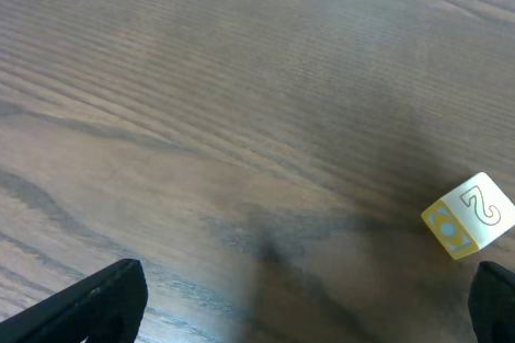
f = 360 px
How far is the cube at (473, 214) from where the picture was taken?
171 mm.
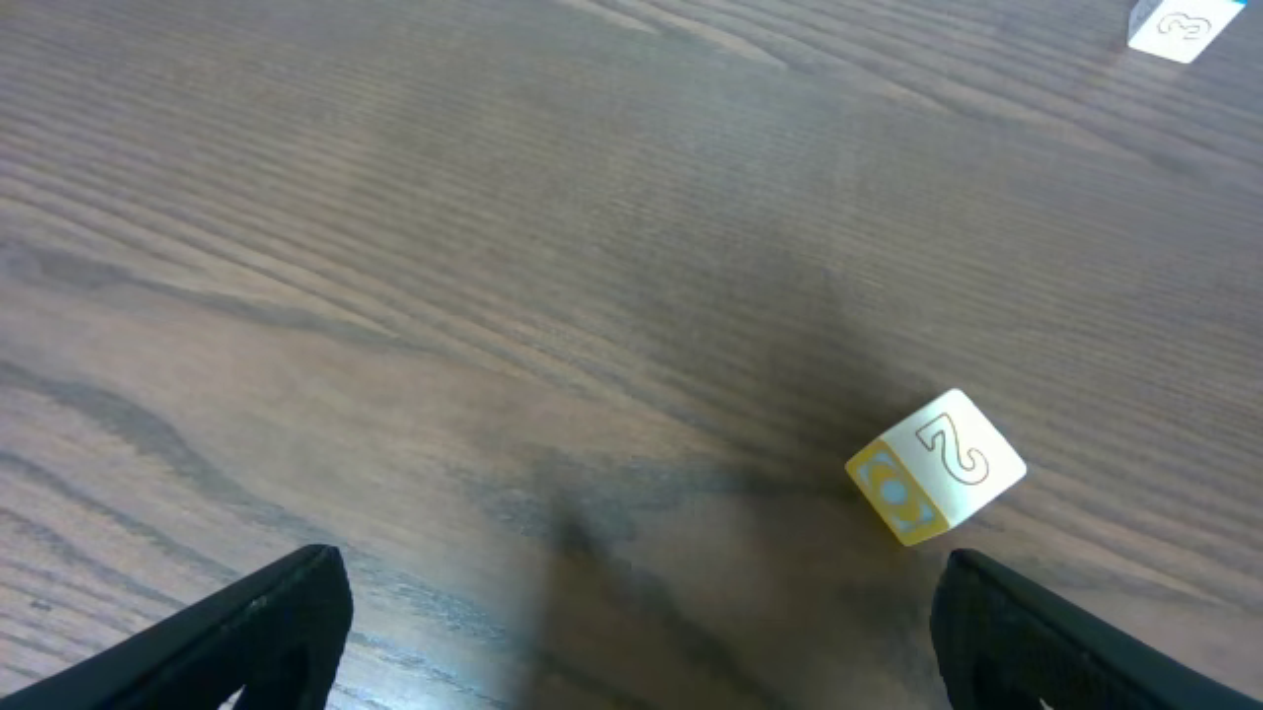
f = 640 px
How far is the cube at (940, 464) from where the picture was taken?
171 mm.
